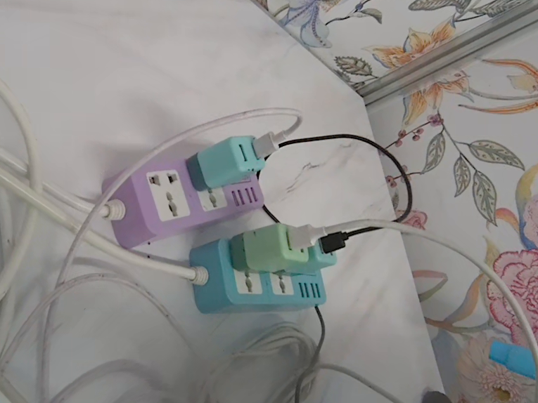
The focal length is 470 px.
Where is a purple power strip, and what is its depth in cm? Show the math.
Position in the image: (167, 207)
Edges: (171, 157), (193, 228)
Apparent size = √((193 − 171)² + (228 − 157)²) = 74 px
Real size ≈ 5.1 cm
Distance from the camera = focal length × real size ÷ apparent size = 470 × 5.1 ÷ 74 = 32.4 cm
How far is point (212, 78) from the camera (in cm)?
49.6
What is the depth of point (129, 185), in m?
0.313
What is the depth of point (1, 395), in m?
0.234
